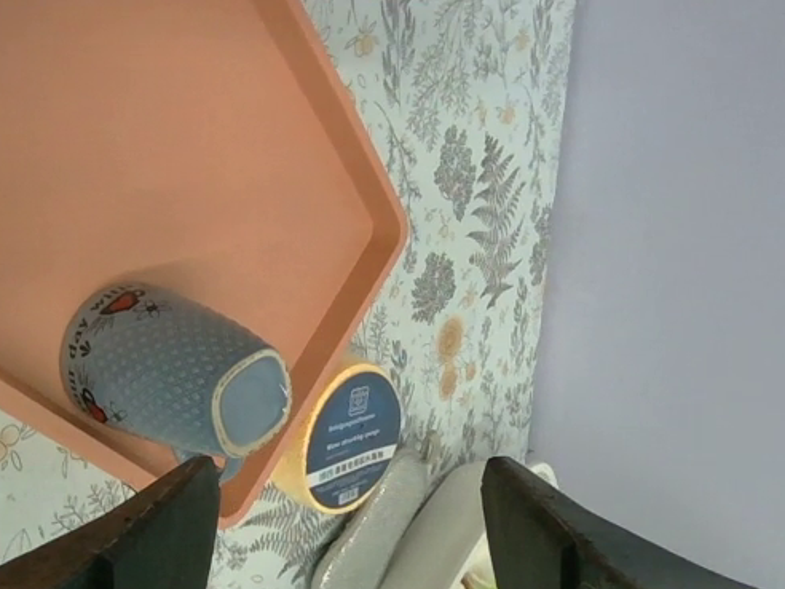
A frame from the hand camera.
To put a marker next to the tape roll on the side nearest the grey mug, should it go on the right or left of the tape roll in the photo? -> Left
Is the grey mug's pixel column index in the image lower than the tape roll's? -> Yes
In 'the tape roll is ___ the camera than the grey mug', which phrase, farther from or closer to, would make the sentence wrong? -> Closer to
If the camera's far clipping plane were pulled steadily inward, which of the tape roll or the grey mug would get clipped first? -> The tape roll
